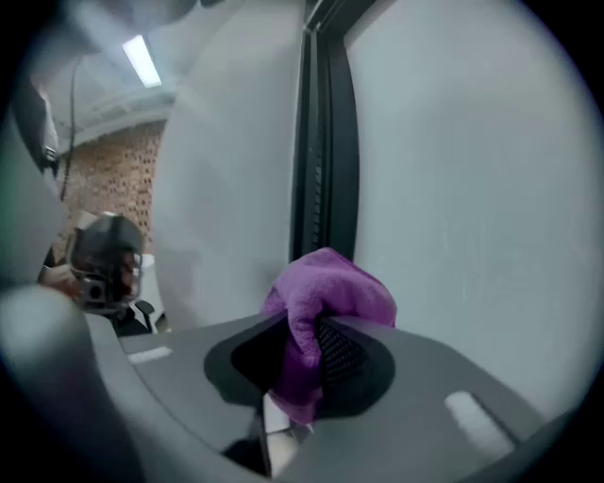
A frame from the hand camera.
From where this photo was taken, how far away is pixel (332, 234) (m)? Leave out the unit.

0.218

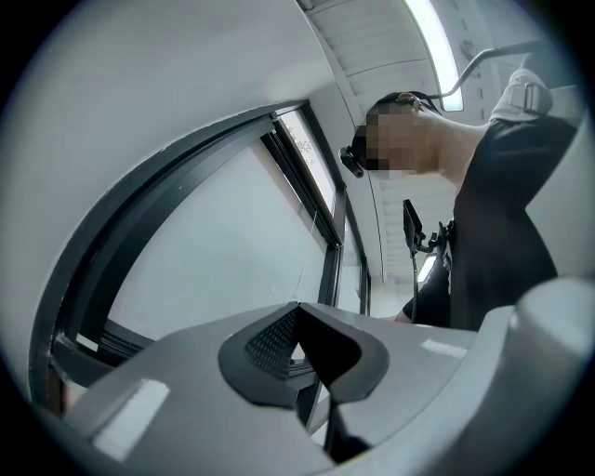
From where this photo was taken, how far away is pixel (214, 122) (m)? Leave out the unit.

0.259

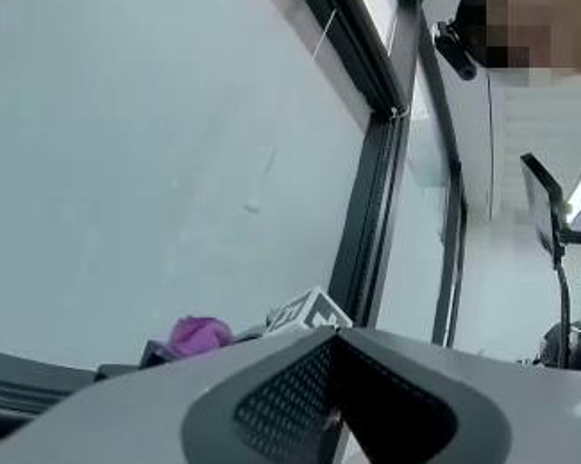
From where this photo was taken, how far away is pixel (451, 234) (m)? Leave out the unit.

2.215

